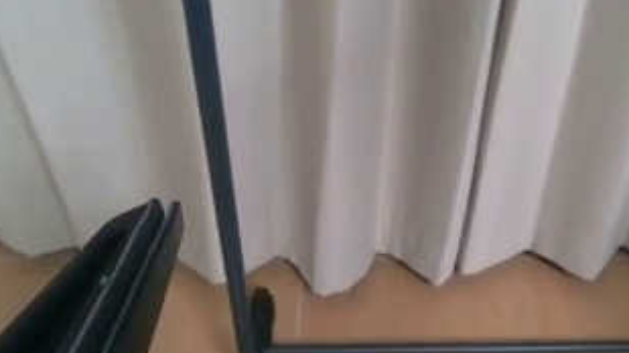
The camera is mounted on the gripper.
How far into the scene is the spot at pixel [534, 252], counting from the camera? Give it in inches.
46.6 inches

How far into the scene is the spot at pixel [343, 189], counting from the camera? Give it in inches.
39.4 inches

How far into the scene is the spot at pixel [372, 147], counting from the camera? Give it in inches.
39.0 inches

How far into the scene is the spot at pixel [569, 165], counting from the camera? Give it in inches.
39.4 inches

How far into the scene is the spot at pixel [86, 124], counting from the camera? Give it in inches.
39.5 inches

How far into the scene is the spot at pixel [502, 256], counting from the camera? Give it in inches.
43.7 inches

